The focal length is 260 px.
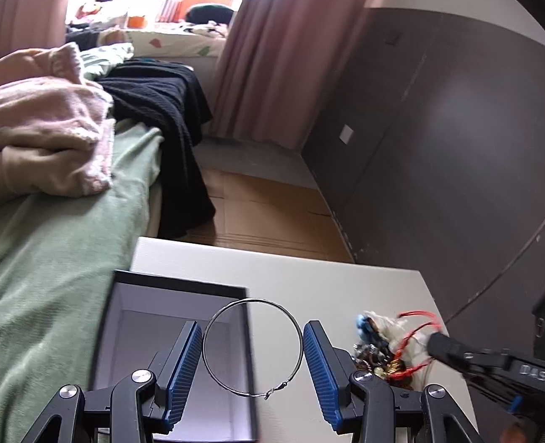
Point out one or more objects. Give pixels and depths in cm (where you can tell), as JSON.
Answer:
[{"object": "thin silver hoop", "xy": [252, 352]}, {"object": "white table", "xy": [290, 270], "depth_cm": 30.3}, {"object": "open dark box", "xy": [181, 299], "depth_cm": 18.6}]

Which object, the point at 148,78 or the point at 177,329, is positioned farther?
the point at 148,78

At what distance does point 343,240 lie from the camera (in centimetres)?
118.5

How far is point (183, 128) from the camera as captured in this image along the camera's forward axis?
64.0cm

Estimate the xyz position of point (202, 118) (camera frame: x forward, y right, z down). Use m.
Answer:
(1.073, -0.300, -0.473)

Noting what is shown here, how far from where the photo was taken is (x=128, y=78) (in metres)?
0.738

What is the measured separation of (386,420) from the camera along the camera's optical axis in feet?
0.168

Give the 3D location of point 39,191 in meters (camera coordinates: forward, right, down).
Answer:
(0.234, -0.299, -0.054)

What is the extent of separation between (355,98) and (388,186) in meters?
0.574

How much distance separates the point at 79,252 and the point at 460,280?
85.4 cm

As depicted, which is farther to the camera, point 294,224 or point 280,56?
point 280,56

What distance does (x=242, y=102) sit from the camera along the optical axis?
1.368 meters

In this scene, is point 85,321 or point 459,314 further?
point 459,314

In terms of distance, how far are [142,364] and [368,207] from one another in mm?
1049

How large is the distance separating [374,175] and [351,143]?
0.271 meters

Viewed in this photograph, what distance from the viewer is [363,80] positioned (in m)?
1.153

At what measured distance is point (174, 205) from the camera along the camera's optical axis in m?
0.720

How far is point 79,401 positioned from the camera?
4.8cm
